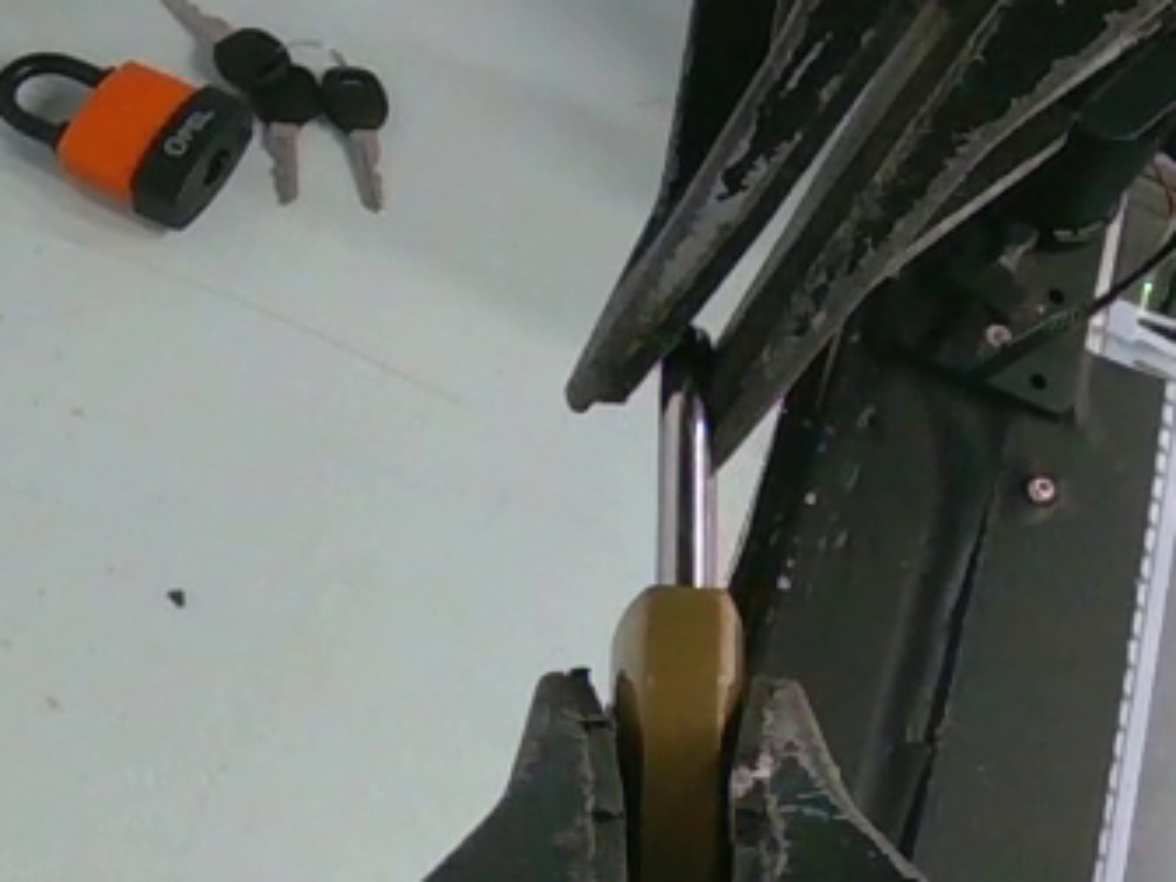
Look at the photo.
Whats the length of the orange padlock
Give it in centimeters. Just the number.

7.6

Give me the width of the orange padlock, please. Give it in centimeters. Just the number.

4.1

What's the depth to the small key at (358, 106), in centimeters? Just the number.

49.5

